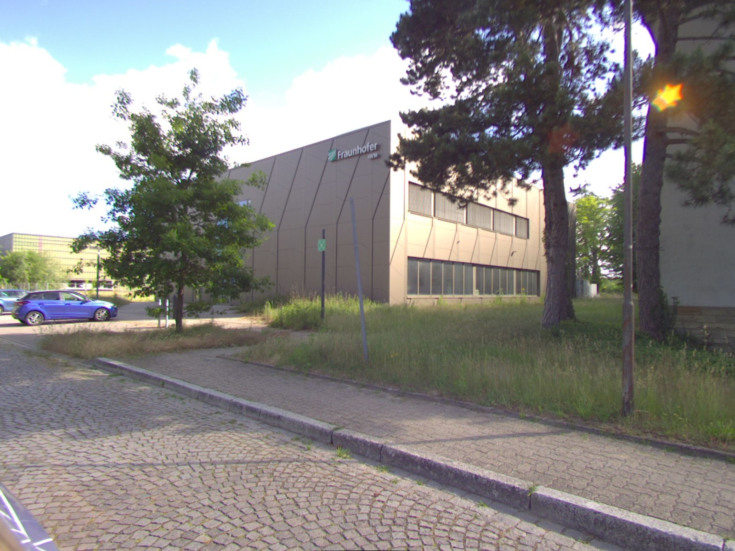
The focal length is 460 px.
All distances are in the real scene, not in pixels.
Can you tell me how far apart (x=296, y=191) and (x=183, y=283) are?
56.6 feet

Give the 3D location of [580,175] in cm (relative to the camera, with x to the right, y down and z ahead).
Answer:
(404, -184, 866)

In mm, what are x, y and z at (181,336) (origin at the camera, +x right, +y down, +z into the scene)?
(-5050, 1605, 12476)

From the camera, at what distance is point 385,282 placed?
77.8 feet

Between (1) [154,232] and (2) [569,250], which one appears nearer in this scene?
(1) [154,232]

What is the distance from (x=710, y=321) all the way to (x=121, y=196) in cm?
1778

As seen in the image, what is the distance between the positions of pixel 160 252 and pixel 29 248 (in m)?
86.1

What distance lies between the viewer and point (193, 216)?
12.7 m

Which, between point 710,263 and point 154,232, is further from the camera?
point 710,263

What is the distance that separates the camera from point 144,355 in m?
9.84

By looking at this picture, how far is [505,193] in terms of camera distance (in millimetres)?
10332

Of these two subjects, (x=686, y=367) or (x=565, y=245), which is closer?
(x=686, y=367)

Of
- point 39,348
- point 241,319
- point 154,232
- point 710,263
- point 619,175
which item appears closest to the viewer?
point 154,232

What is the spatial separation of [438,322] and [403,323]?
160cm

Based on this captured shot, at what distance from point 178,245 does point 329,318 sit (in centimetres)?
757

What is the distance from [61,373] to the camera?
8.51m

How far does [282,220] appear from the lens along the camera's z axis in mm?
29608

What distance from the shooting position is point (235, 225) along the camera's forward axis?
38.7 feet

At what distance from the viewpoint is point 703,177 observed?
6601 mm

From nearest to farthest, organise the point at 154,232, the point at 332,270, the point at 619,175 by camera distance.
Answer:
the point at 154,232
the point at 332,270
the point at 619,175

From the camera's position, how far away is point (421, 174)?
11.2 meters

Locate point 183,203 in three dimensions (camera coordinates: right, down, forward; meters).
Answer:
(-4.94, -1.89, 12.31)

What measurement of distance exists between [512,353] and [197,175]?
10458 mm
